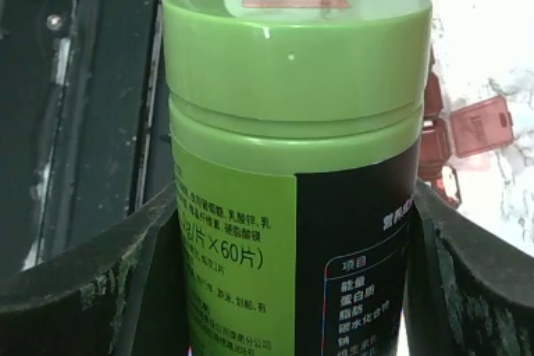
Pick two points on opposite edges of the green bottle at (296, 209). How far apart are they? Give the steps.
Actual size ≈ 4.4 cm
Opposite edges: (180, 209), (410, 209)
Size in pixels = 410 − 180 = 230 px
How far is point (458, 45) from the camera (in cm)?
35.7
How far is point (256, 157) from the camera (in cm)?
8.6
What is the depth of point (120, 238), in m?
0.099
